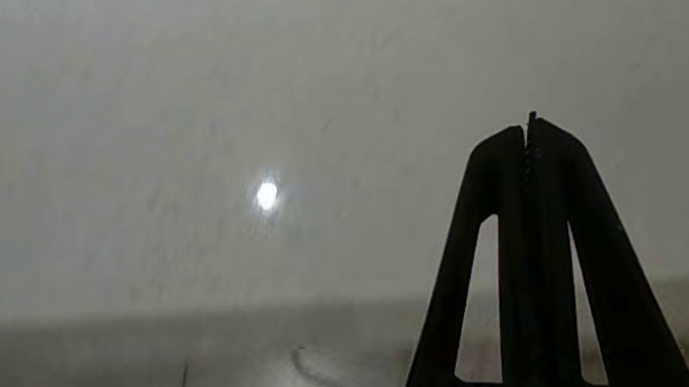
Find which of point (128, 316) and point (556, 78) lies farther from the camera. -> point (556, 78)
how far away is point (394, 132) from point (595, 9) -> 16.4 cm
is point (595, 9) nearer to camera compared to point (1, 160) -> no
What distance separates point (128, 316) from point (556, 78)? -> 24.2 cm
